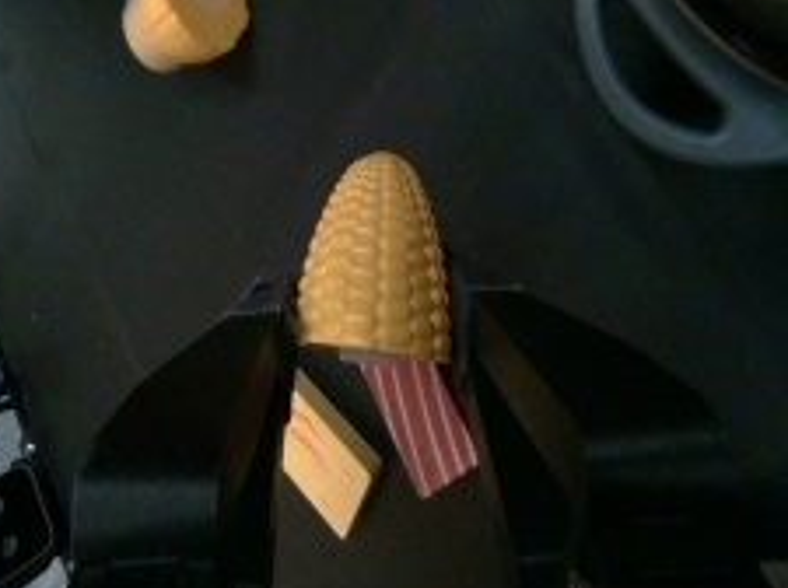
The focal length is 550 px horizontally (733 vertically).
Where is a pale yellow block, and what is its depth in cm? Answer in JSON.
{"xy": [327, 460], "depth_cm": 20.2}
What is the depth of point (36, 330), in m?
0.320
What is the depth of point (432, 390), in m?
0.179
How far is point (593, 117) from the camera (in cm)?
15.8
